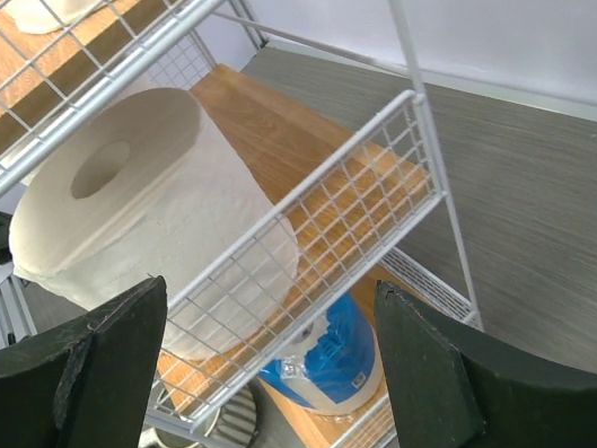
Is it the case that the point at x=543, y=368 lies farther from the camera than the white roll at x=145, y=207?
Answer: No
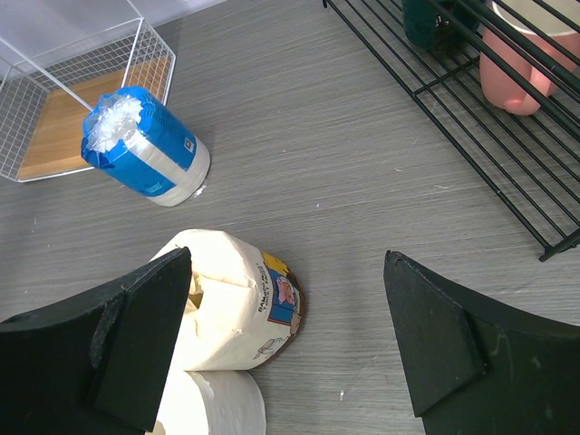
Is it the case that the cream roll at x=236, y=303 lies farther from the camera than the point at x=115, y=81?
Answer: No
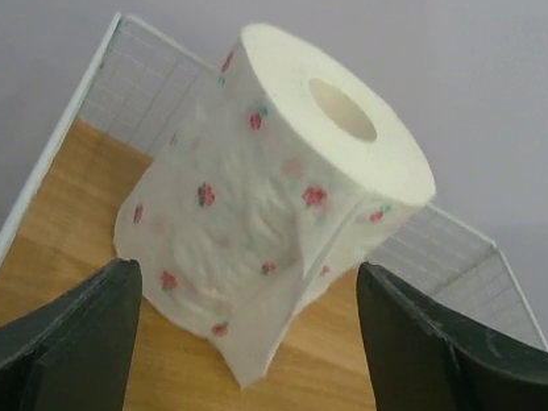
Is it the case that the point at x=181, y=167 lies farther from the camera than the point at x=492, y=121?
Answer: No
